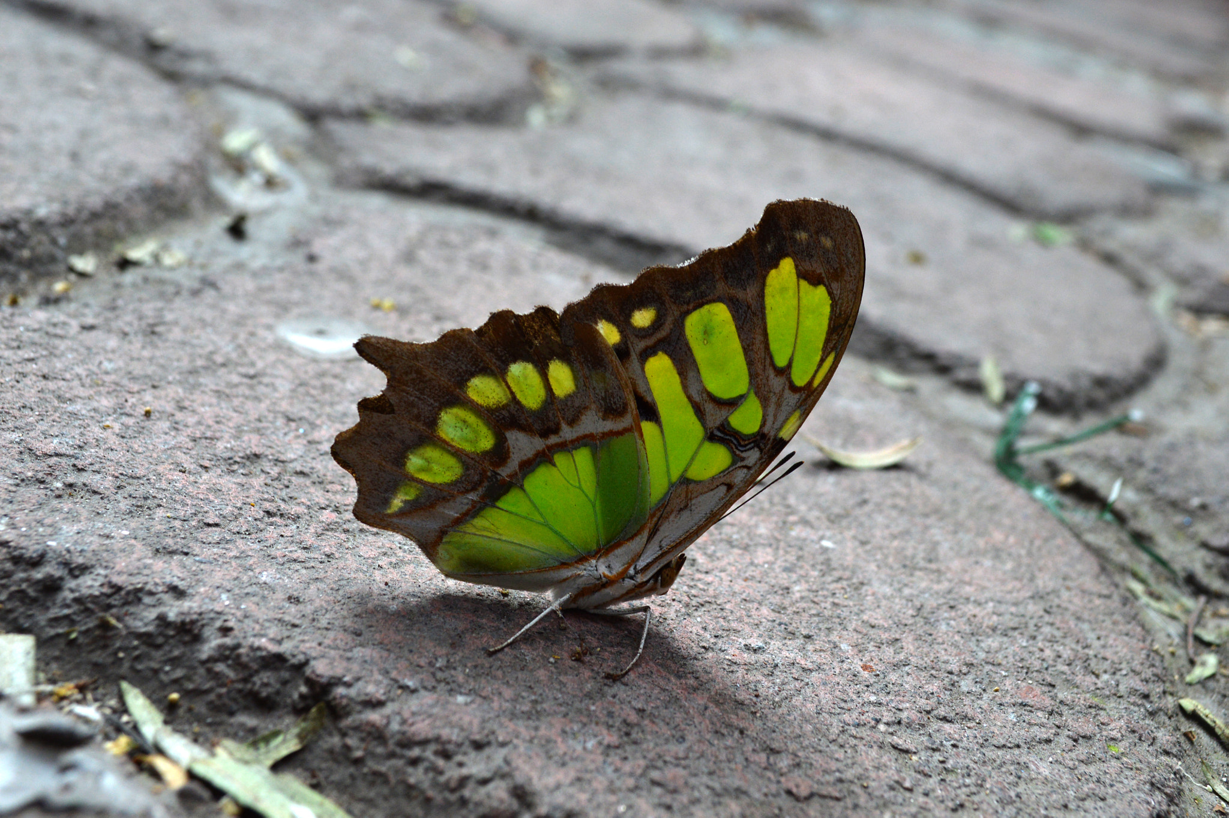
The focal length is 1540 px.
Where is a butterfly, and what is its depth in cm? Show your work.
Location: (608, 417)
Opposite edges: (369, 524), (863, 277)
Size in the image = √((863 - 369)² + (524 - 277)²) = 552 px
Actual size ≈ 6.1 cm
Distance = focal length × actual size / size in the image = 1540 × 6.1 / 552 = 17.0 cm
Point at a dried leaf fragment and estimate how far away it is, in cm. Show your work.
Location: (866, 456)
Opposite edges: (808, 442), (919, 444)
Size in the image = √((919 - 808)² + (444 - 442)²) = 111 px
Actual size ≈ 1.5 cm
Distance = focal length × actual size / size in the image = 1540 × 1.5 / 111 = 20.8 cm
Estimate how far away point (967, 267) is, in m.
0.261
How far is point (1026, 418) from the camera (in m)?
0.229
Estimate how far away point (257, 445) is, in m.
0.184
